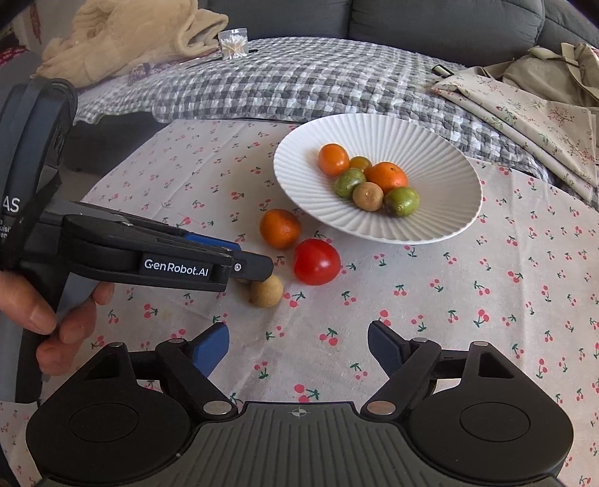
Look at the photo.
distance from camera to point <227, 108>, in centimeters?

~43.0 centimeters.

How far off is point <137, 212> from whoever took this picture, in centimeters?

~31.1 centimeters.

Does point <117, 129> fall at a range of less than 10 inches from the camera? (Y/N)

N.

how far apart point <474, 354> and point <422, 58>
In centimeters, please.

~78.9 centimeters.

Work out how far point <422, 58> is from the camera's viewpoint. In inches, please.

~21.7 inches.

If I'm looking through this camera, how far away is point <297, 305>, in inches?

~8.7 inches.

